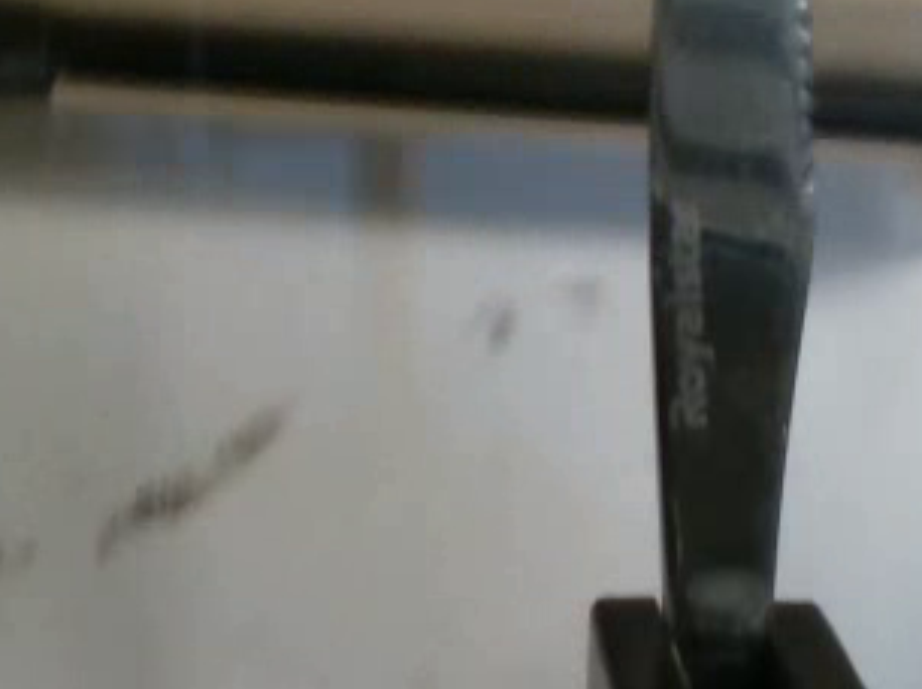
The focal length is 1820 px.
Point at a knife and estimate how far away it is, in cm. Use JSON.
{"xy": [730, 191], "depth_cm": 16.3}
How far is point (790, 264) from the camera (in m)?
0.165
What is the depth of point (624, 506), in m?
0.392
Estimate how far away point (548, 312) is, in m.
0.396
